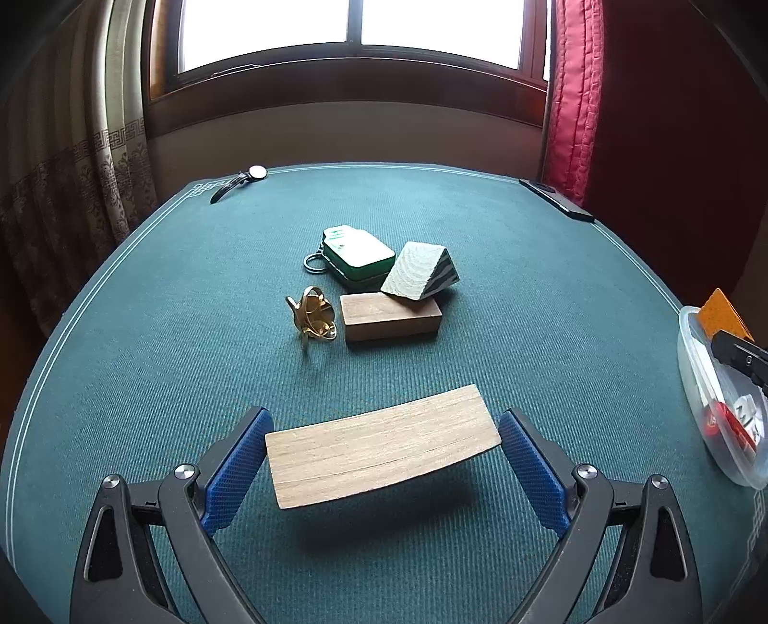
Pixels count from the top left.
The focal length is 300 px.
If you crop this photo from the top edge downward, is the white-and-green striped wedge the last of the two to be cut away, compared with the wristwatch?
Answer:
yes
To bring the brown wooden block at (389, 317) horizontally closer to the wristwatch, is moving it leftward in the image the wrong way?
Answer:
no
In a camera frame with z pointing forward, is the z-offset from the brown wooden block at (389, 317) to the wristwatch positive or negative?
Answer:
positive
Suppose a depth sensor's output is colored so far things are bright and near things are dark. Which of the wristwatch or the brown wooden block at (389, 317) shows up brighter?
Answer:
the wristwatch
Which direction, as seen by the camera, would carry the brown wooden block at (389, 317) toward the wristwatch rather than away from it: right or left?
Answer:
left
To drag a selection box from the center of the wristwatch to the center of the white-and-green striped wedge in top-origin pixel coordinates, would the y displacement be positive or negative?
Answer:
positive
